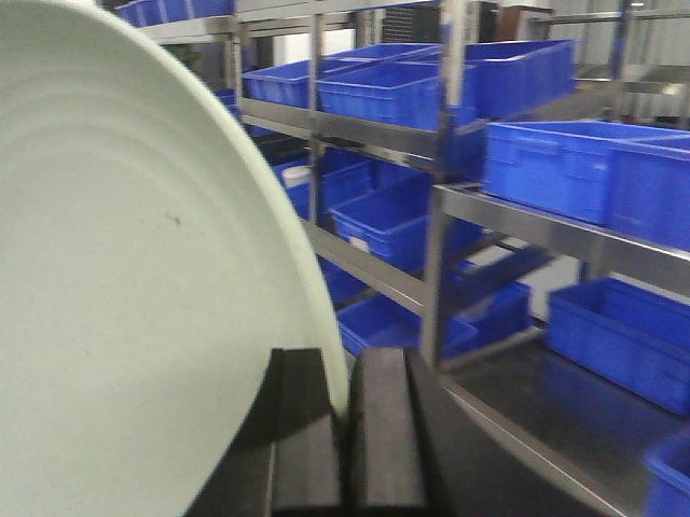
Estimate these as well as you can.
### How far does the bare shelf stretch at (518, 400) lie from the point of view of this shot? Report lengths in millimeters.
About 1400 millimeters

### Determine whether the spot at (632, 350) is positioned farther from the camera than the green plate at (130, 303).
Yes

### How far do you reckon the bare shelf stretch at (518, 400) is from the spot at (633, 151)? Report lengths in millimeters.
About 734 millimeters

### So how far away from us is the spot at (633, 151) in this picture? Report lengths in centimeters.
About 94.9 centimeters

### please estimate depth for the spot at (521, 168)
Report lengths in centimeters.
About 112.5 centimeters

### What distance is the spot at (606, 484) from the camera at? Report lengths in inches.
About 44.3 inches

